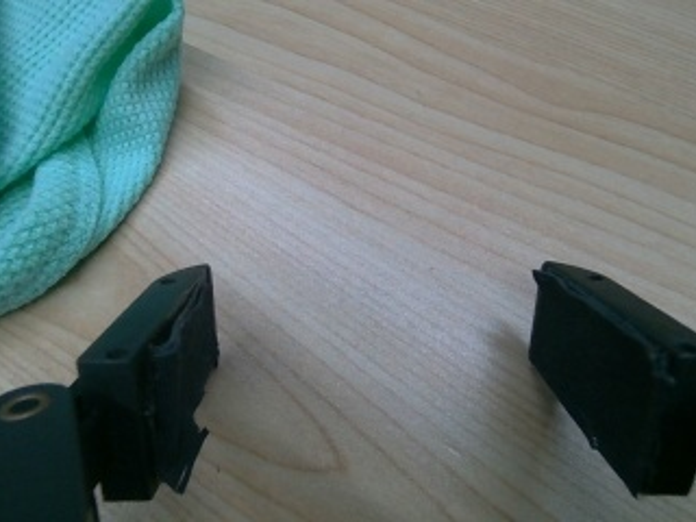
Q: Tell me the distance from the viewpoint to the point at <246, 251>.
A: Roughly 12.0 cm
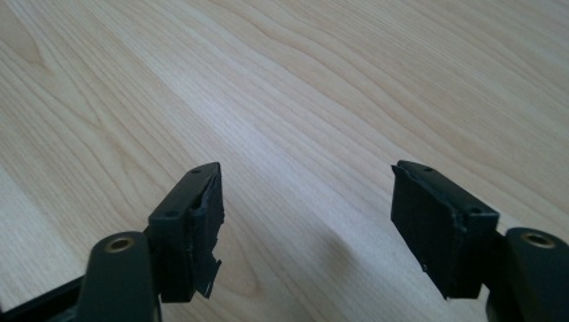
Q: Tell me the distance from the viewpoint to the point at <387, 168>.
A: Roughly 14.8 cm
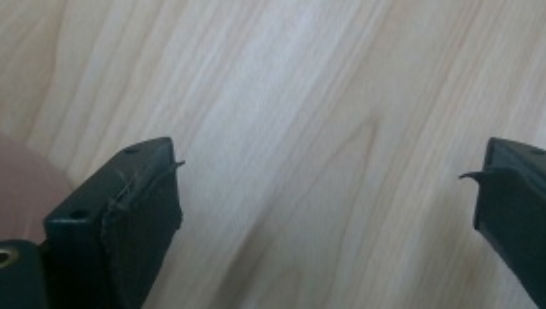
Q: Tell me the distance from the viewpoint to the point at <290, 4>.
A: Roughly 14.7 cm
